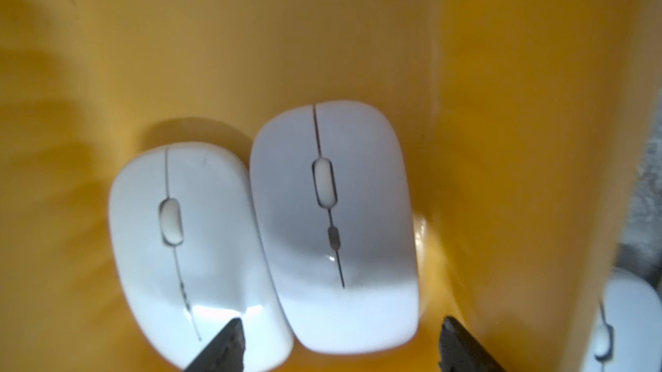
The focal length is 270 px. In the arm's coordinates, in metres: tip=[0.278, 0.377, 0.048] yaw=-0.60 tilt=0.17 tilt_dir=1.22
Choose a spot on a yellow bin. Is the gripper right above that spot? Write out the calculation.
Yellow bin: at (139, 46)
Where the gripper would land: (347, 317)
Error right in the image ≈ -0.080 m
Error up in the image ≈ 0.091 m
Image right, in the arm's axes = (cos(yaw), sin(yaw)) = (cos(-0.60), sin(-0.60)) = (0.825, -0.565)
Image up, in the arm's axes = (-sin(yaw), cos(yaw)) = (0.565, 0.825)
Move = error right × image right + error up × image up = -0.080 × (0.825, -0.565) + 0.091 × (0.565, 0.825) = (-0.015, 0.120) m
Target = tip + move = (0.278, 0.377) + (-0.015, 0.120) = (0.263, 0.497) m
Distance to move = √((-0.015)² + 0.120²) = 0.121 m
Lined up (within 0.02 m)? 0.121 ≥ 0.02, so no
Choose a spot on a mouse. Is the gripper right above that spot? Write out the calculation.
Mouse: at (330, 194)
Where the gripper would land: (347, 317)
Error right in the image ≈ -0.006 m
Error up in the image ≈ 0.046 m
Image right, in the arm's axes = (cos(yaw), sin(yaw)) = (cos(-0.60), sin(-0.60)) = (0.825, -0.565)
Image up, in the arm's axes = (-sin(yaw), cos(yaw)) = (0.565, 0.825)
Move = error right × image right + error up × image up = -0.006 × (0.825, -0.565) + 0.046 × (0.565, 0.825) = (0.021, 0.041) m
Target = tip + move = (0.278, 0.377) + (0.021, 0.041) = (0.299, 0.418) m
Distance to move = √(0.021² + 0.041²) = 0.046 m
Lined up (within 0.02 m)? 0.046 ≥ 0.02, so no
